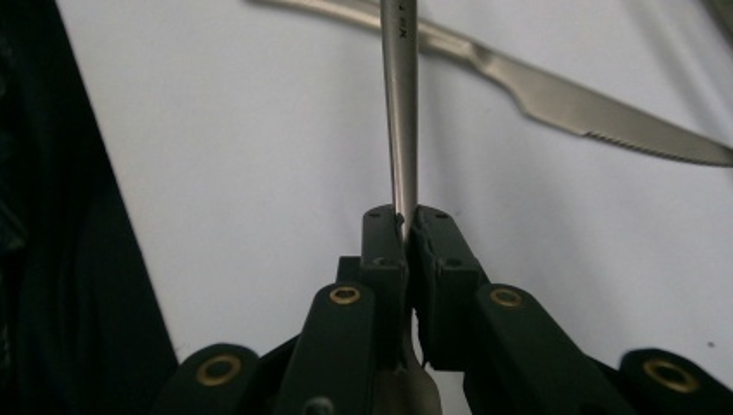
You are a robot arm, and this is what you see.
Operator: What is the distance between the camera and the spot at x=453, y=175?
Robot: roughly 15.2 cm
Operator: Estimate the distance between the camera and the spot at x=220, y=95.
Robot: roughly 16.0 cm
Operator: Estimate depth: the spot at x=704, y=272.
Robot: roughly 14.4 cm
Operator: Give an estimate of the distance between the spot at x=573, y=310 and the spot at x=192, y=324.
Robot: roughly 14.5 cm
Operator: How far is the spot at x=431, y=66 from where the picture was taken?
Robot: roughly 16.0 cm
Operator: what is distance between the spot at x=220, y=95 and the spot at x=462, y=76
Robot: roughly 10.3 cm
